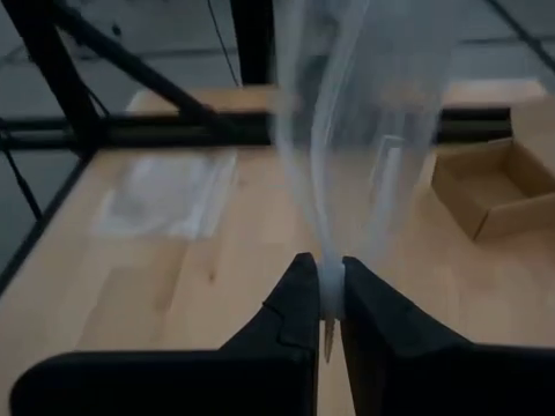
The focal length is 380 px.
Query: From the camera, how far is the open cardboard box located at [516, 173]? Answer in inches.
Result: Maybe 18.4 inches.
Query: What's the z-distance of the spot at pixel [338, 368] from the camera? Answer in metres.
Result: 0.343 metres or so.
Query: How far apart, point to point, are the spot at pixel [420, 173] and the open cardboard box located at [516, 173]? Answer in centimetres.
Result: Straight line: 11.7 centimetres.
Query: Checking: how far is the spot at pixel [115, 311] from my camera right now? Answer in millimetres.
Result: The camera is 406 millimetres from the spot at pixel [115, 311].
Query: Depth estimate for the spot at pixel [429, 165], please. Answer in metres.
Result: About 0.518 metres.
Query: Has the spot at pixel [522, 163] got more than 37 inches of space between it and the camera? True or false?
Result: False
